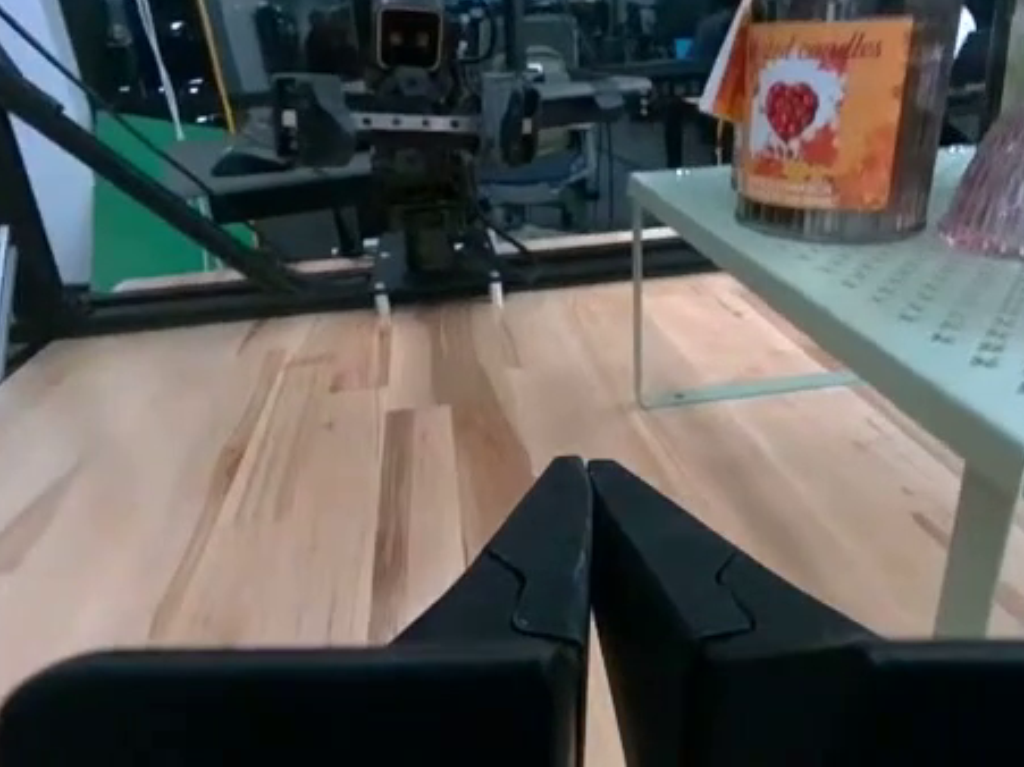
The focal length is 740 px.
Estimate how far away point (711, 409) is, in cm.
47.7
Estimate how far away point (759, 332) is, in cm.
58.6
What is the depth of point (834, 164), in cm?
26.5
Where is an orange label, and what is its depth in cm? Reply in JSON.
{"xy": [823, 64], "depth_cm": 25.5}
